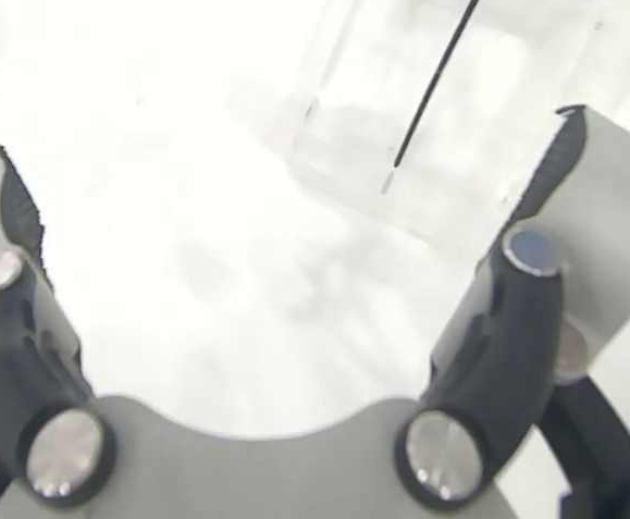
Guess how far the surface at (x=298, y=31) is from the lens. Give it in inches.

7.3 inches

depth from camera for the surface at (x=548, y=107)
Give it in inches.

7.1 inches

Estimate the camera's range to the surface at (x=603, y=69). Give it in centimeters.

17.2 centimeters

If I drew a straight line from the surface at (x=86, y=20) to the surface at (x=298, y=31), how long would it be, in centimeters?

10.2 centimeters

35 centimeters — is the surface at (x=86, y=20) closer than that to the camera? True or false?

true

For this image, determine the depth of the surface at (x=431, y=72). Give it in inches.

7.2 inches

